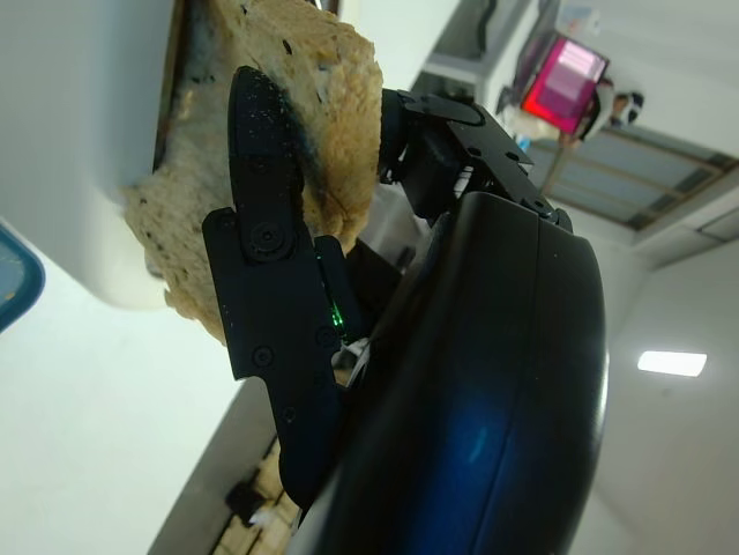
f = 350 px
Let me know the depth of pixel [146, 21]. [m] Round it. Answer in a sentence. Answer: In camera coordinates, pixel [146, 21] has a depth of 0.11 m.
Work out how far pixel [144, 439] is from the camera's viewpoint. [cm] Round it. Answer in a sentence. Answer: The depth of pixel [144, 439] is 46 cm.
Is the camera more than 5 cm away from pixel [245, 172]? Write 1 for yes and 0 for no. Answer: 1
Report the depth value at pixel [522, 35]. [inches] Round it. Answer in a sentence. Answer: Seen from the camera, pixel [522, 35] lies at a depth of 48 in.
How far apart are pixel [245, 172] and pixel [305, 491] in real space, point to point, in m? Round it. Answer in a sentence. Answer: In the real scene, pixel [245, 172] and pixel [305, 491] are separated by 0.07 m, point to point.
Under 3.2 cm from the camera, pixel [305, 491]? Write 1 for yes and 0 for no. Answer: 0
